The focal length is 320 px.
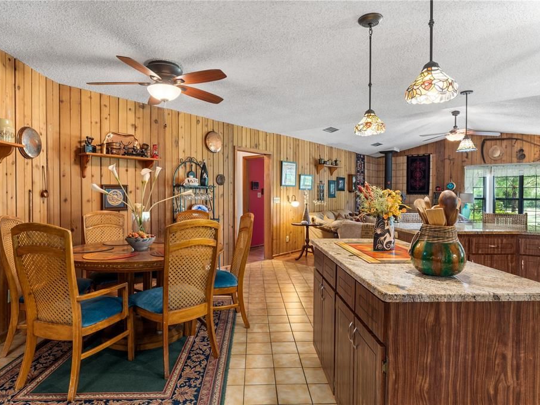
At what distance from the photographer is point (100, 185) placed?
366 cm

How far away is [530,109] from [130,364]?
6724 millimetres

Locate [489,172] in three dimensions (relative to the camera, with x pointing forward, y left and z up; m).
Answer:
(7.98, -5.45, 0.75)

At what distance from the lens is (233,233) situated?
17.4 ft

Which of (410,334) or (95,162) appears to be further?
(95,162)

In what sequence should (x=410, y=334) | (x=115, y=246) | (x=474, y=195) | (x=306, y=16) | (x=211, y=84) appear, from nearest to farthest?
(x=410, y=334) → (x=306, y=16) → (x=115, y=246) → (x=211, y=84) → (x=474, y=195)

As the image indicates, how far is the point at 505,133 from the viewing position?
7702 mm

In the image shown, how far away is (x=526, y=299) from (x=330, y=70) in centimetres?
242

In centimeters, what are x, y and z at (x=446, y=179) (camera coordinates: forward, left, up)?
(864, -476, 62)

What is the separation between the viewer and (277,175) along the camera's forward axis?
619 centimetres

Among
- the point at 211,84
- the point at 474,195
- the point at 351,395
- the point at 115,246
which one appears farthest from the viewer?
the point at 474,195

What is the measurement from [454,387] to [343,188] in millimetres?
7418

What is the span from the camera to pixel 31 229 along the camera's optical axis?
72.3 inches

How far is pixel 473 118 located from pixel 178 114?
5.84m

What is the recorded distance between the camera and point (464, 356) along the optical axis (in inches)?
48.9

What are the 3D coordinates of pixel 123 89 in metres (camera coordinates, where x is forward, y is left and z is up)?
(3.51, 1.63, 1.25)

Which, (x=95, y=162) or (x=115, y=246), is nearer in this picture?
(x=115, y=246)

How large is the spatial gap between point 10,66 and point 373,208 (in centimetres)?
315

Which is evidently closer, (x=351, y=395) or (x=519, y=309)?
(x=519, y=309)

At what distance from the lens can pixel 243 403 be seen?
1.90 m

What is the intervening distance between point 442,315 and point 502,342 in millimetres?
255

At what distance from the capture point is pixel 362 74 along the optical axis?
308cm

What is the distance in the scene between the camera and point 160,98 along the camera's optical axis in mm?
2685
